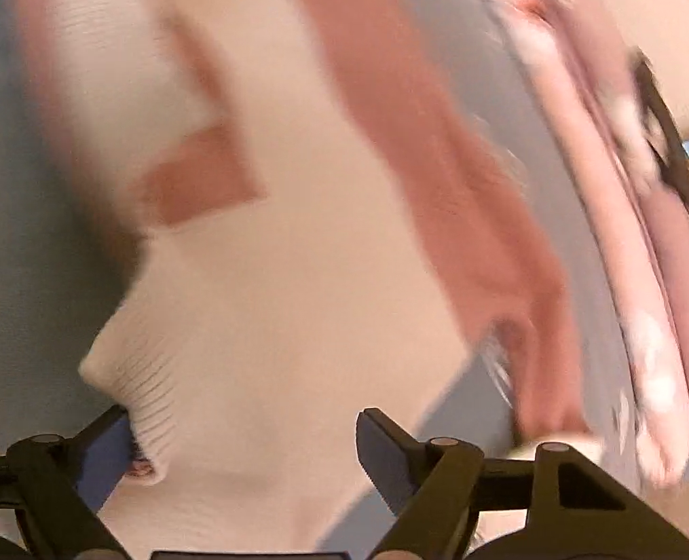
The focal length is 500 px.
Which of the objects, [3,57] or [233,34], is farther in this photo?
[233,34]

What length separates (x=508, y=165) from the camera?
1.747ft

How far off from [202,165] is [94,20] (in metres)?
0.083

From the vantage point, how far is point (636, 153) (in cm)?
76.7

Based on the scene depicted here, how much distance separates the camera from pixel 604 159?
0.789m

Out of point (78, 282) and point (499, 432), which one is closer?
point (78, 282)

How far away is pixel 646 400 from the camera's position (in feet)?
2.736

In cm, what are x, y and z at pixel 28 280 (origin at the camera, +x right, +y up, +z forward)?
(-10.8, 0.1, 15.2)

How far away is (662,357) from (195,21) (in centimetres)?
93.1

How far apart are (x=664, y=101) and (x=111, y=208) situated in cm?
89.4

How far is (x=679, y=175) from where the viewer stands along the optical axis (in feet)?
2.405

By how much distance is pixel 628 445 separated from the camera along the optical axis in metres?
0.765

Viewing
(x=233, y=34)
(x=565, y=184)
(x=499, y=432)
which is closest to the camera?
(x=233, y=34)

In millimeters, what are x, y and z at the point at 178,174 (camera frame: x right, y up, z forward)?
(-67, 44, 199)

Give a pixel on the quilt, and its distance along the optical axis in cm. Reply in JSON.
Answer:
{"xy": [675, 307], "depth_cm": 80.1}

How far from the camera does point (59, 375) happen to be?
0.154 meters

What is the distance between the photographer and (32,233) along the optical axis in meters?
0.156

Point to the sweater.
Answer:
(145, 375)

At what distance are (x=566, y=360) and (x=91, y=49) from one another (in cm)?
40.2
